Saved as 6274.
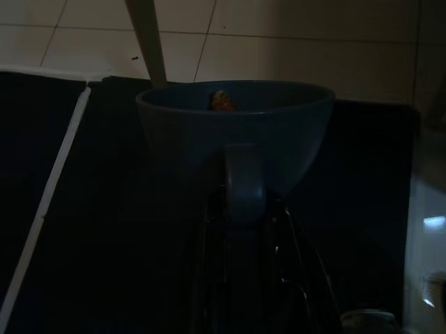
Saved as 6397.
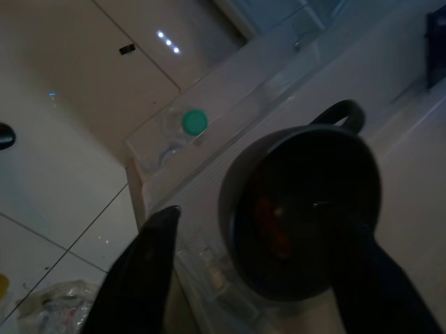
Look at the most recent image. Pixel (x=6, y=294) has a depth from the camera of 591 mm.
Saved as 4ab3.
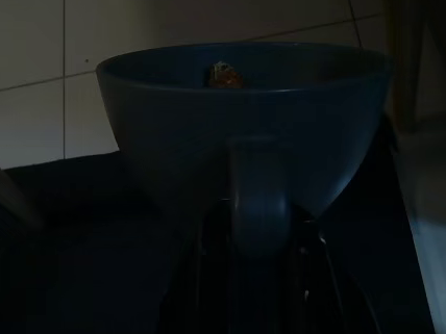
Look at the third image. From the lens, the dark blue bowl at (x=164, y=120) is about 118 mm away.
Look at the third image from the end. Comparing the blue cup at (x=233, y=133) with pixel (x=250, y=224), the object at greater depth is the blue cup at (x=233, y=133).
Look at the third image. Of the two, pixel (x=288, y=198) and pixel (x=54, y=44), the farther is pixel (x=54, y=44).
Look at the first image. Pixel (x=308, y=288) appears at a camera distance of 68 mm.
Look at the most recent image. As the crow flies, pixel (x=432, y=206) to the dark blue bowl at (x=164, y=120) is 620 mm.
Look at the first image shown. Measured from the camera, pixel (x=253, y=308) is 101 mm away.
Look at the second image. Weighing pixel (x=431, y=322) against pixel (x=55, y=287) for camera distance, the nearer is pixel (x=431, y=322).
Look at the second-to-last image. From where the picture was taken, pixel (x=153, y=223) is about 92 mm away.
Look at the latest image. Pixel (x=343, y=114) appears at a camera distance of 116 mm.
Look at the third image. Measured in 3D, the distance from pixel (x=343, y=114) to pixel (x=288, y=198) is 37 mm.
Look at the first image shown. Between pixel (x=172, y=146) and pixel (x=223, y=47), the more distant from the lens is pixel (x=223, y=47).
